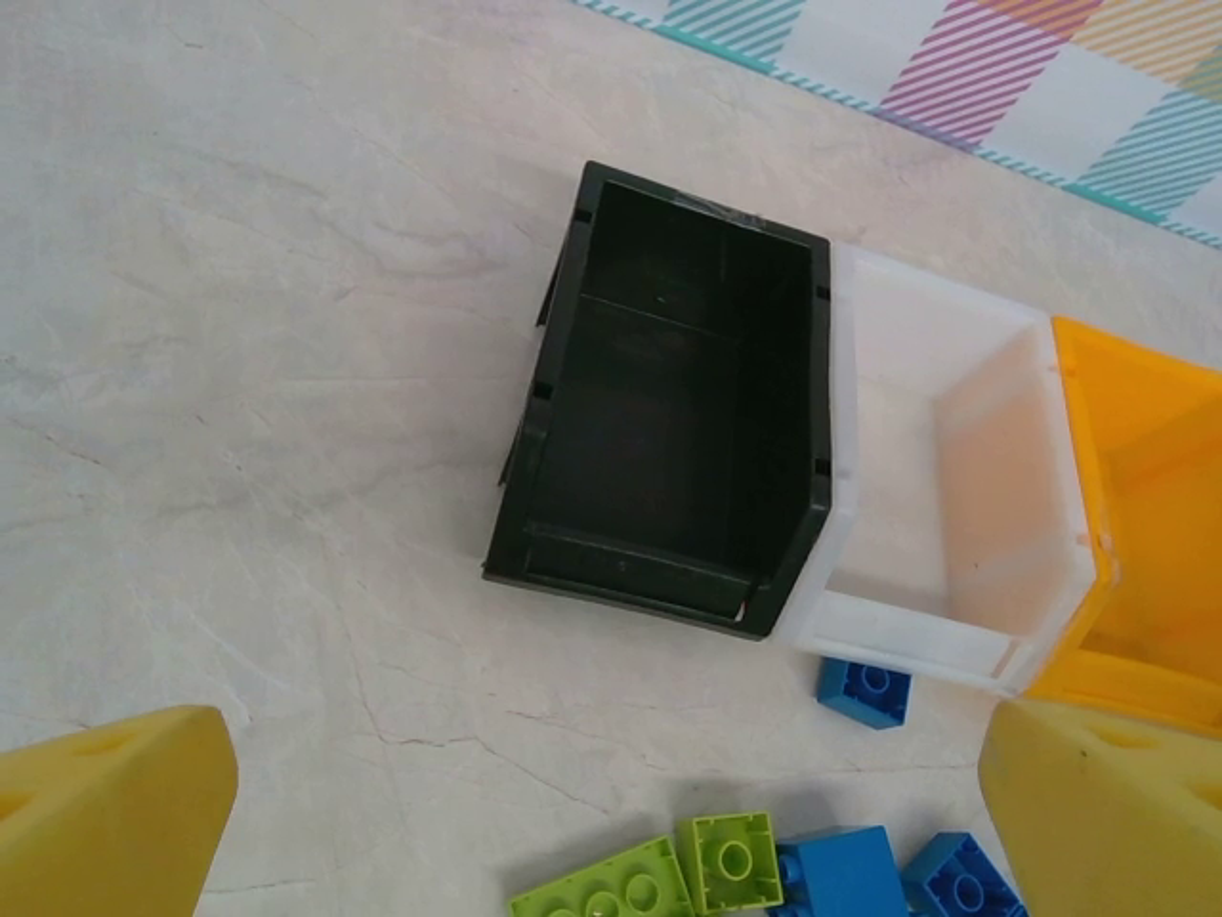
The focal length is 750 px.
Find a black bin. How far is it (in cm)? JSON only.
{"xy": [669, 402], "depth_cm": 37.9}
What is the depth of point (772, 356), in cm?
35.8
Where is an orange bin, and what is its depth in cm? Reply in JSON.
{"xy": [1146, 497], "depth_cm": 42.6}
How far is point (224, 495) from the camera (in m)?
0.304
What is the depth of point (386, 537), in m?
0.314
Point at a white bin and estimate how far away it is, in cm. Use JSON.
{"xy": [936, 497], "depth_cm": 40.1}
